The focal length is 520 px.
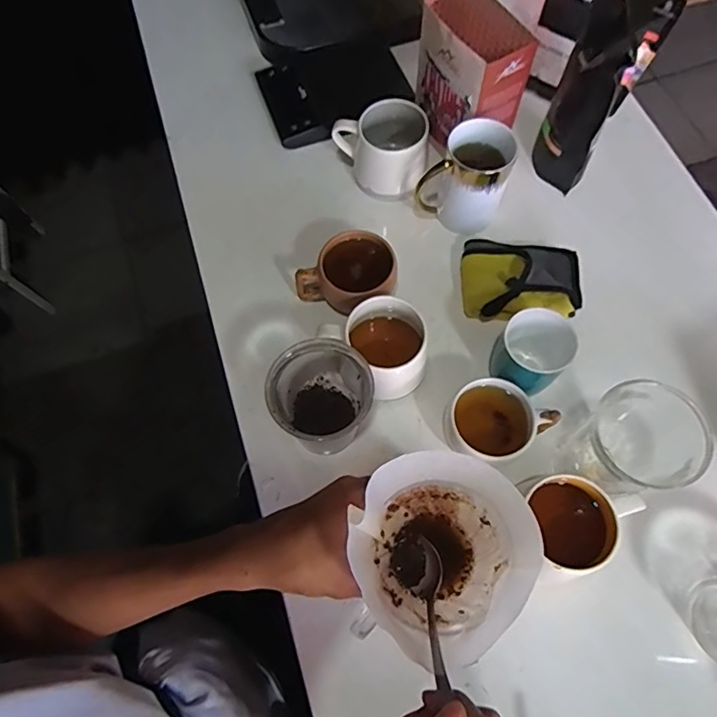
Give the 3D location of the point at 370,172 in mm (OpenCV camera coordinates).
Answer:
(13, -211, 609)

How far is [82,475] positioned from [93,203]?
2.738 feet

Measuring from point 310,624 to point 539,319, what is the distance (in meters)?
0.345

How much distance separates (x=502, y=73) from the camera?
0.535 m

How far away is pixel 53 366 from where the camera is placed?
149.1 cm

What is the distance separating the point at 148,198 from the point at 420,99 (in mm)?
1213

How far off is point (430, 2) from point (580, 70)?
6.59 inches

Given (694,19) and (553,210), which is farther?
(694,19)

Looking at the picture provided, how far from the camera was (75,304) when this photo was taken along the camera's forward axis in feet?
5.107

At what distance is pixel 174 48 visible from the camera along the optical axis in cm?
72.7

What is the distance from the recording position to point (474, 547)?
35.5 centimetres

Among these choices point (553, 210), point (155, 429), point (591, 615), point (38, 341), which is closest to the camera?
point (591, 615)

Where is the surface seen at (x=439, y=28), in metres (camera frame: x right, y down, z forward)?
(0.080, -0.330, 0.545)

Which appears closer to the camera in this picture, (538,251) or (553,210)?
(538,251)

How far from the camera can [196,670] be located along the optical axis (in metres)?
0.414

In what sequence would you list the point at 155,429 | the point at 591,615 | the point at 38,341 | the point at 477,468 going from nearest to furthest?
the point at 477,468, the point at 591,615, the point at 38,341, the point at 155,429

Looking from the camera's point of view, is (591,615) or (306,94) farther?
(306,94)

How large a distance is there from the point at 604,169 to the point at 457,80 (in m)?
0.220

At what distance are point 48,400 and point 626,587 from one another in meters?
1.537

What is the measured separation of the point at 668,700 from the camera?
1.422 feet

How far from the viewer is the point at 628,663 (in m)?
0.441

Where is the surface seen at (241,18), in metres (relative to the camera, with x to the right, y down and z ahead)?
(-0.161, -0.461, 0.729)

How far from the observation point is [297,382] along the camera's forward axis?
516 millimetres
